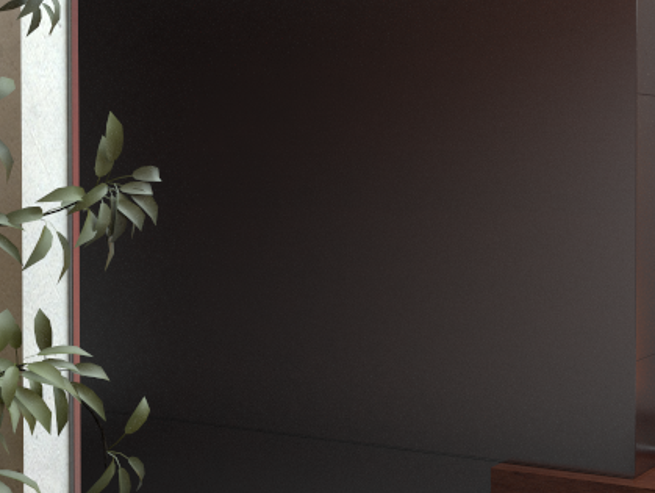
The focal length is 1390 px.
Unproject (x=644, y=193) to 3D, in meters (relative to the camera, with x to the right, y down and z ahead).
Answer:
(1.15, -0.20, 5.15)

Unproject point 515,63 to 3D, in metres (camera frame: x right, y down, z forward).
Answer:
(0.70, -0.69, 5.25)

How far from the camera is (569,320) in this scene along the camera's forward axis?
5199 millimetres

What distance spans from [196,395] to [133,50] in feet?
5.10

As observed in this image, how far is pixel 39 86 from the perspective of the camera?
2.33m

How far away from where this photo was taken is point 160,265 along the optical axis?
6.13 m

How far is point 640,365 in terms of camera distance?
5149 millimetres

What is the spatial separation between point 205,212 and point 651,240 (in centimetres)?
189

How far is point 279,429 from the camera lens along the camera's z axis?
587cm

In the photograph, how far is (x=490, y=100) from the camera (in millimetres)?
5307

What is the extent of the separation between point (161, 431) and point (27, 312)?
155 inches

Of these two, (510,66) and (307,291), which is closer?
(510,66)

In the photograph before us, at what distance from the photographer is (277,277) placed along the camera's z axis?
5.83 metres

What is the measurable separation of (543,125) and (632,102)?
1.12ft

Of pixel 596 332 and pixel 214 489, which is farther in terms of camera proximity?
pixel 214 489

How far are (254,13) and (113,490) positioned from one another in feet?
7.45

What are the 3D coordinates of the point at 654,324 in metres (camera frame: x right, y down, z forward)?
(1.21, 0.29, 5.29)

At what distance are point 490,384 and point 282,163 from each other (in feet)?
4.12

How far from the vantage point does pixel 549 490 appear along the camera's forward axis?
17.0 ft

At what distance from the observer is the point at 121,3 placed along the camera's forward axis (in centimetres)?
617
